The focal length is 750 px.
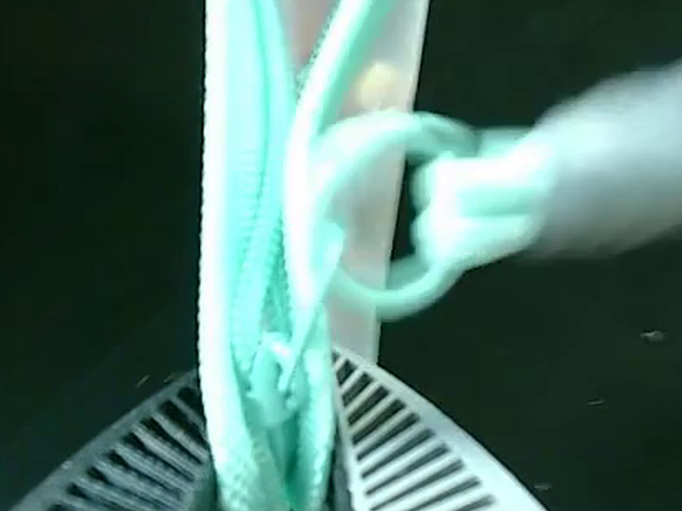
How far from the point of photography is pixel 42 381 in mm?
316

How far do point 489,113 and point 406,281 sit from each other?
76mm

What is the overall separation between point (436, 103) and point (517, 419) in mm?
130

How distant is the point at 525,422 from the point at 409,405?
196mm

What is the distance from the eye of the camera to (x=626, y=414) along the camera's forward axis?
0.284 meters

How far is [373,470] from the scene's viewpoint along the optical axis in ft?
0.314

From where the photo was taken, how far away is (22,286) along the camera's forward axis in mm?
320

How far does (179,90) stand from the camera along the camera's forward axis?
1.045 ft

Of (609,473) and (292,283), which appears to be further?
(609,473)

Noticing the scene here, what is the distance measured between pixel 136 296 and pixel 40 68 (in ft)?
0.361

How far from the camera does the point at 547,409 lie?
288mm

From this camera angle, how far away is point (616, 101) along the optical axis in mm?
295

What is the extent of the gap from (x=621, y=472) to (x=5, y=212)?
0.272 meters

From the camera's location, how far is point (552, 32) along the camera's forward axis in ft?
0.985

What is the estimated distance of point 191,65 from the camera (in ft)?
1.046

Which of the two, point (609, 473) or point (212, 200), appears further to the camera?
point (609, 473)

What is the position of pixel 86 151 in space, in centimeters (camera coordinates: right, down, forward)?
(-10.9, -4.5, 32.2)

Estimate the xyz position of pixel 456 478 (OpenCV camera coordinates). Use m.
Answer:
(0.014, 0.028, 0.093)

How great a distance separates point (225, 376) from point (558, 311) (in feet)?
0.709

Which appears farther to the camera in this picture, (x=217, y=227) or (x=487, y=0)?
(x=487, y=0)

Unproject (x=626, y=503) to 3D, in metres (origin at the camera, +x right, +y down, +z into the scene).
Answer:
(0.107, 0.093, 0.282)
